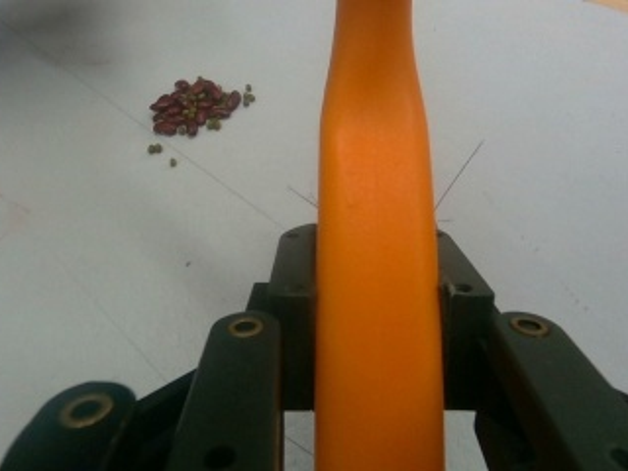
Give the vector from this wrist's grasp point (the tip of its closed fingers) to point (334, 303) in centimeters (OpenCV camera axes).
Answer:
(-0.7, 0.6, -3.5)

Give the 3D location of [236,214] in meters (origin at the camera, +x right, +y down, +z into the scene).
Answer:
(-0.043, -0.011, 0.239)

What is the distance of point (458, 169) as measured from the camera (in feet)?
0.800

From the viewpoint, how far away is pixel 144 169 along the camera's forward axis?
0.263m

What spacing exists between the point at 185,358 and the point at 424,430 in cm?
15.2

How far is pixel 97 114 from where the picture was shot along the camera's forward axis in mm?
294

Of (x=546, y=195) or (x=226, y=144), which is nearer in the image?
(x=546, y=195)

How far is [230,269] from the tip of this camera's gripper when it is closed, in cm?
12.1

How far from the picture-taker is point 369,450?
68 mm

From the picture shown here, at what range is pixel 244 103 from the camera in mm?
287

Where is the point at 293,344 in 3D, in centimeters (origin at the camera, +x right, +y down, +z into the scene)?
(-0.4, 2.0, 7.8)

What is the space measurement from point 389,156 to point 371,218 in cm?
1.4

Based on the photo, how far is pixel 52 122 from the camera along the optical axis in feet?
0.964

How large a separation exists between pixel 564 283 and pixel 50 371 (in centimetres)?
24.6

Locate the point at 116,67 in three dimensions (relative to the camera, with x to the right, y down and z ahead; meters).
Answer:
(-0.148, -0.126, 0.322)

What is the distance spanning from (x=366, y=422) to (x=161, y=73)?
0.310 metres

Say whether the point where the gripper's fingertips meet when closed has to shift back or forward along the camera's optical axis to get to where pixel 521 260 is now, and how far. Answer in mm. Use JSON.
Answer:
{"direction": "forward", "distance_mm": 98}

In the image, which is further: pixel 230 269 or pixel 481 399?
pixel 230 269

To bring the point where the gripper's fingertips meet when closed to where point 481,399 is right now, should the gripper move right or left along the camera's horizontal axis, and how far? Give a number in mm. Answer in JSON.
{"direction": "right", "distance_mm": 19}

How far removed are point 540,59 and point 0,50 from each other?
1.361ft

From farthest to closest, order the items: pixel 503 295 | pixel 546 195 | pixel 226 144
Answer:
pixel 226 144
pixel 546 195
pixel 503 295

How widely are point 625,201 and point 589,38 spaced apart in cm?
14.7

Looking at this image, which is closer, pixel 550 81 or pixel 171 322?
pixel 171 322

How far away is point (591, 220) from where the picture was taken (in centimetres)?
21.9

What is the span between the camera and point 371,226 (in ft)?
0.267

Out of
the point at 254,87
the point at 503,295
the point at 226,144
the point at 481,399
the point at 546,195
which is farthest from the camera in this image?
the point at 254,87

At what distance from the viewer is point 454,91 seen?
0.279 m
